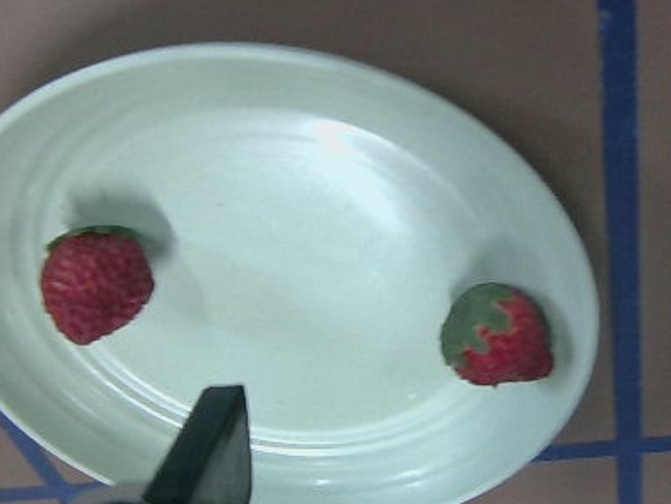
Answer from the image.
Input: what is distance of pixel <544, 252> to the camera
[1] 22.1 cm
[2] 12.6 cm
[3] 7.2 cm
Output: 1
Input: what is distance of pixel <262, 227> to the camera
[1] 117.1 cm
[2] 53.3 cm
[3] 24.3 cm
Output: 3
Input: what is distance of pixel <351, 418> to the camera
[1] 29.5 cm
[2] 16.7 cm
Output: 1
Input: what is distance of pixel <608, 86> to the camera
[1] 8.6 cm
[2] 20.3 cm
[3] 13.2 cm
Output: 2
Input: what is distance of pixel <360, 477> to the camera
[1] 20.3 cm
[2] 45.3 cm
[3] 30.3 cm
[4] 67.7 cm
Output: 3
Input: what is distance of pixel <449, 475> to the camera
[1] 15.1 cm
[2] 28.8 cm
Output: 2
